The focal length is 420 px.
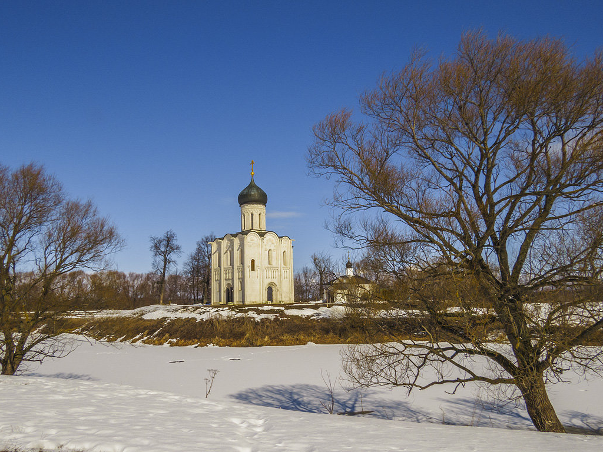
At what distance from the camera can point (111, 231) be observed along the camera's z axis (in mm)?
12908

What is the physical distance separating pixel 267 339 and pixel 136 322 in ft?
34.8

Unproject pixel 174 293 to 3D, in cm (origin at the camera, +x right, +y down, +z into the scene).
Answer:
(-1970, 1048, 6607)

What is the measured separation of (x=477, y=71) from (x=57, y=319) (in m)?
11.6

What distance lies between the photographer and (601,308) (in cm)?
601

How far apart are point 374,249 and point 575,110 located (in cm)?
377

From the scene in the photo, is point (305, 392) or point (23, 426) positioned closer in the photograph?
point (23, 426)

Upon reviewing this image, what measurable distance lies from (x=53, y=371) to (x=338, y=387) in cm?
1087

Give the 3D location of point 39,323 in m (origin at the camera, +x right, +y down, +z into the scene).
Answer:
(-6.98, 2.61, 11.35)

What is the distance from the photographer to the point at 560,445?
5.14m

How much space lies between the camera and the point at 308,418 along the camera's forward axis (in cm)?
656

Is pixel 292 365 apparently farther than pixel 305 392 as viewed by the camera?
Yes

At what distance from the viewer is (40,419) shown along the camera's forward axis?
5.36 metres

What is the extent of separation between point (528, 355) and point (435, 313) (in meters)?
1.42

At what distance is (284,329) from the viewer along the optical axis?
2571cm

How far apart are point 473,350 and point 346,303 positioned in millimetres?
2465

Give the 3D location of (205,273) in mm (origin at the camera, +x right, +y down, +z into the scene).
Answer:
(-10763, 5340, 47824)

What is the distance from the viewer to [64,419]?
5.43 m

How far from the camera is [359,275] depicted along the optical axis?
27.6 ft

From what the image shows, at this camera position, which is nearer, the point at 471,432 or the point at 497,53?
the point at 471,432

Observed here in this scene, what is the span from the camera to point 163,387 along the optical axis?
1215 centimetres

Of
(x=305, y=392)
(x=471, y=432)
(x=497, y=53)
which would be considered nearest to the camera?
(x=471, y=432)

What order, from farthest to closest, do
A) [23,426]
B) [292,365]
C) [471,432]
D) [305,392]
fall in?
[292,365]
[305,392]
[471,432]
[23,426]
